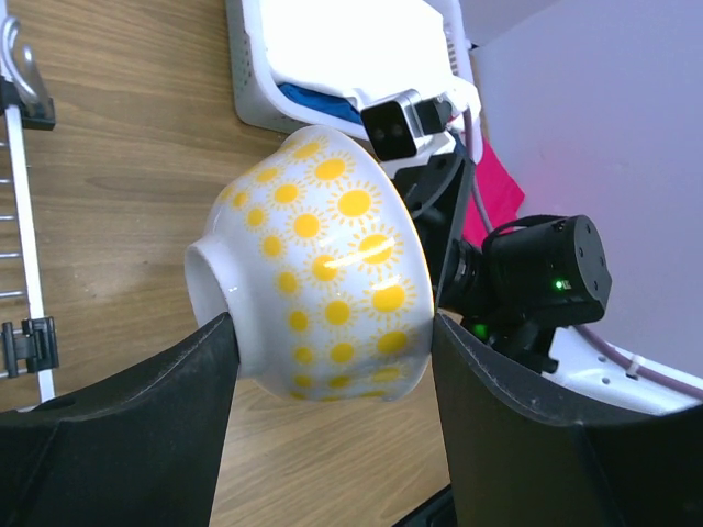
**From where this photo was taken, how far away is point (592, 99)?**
738 millimetres

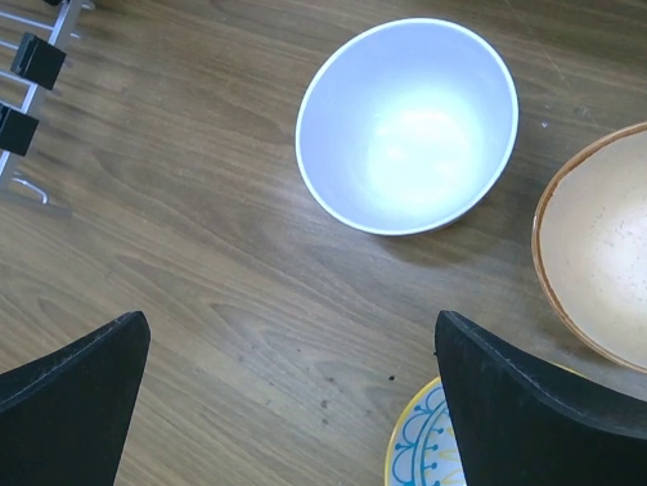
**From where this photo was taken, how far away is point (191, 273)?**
372 millimetres

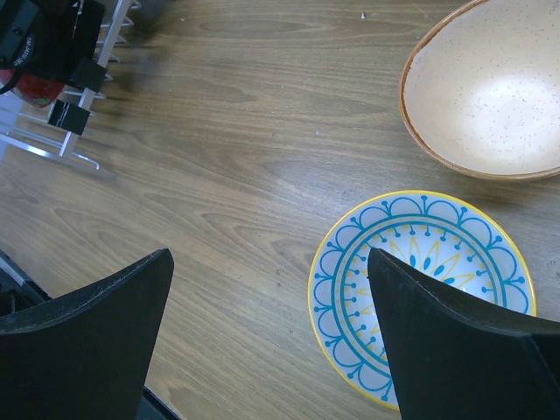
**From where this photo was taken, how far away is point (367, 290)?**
246 millimetres

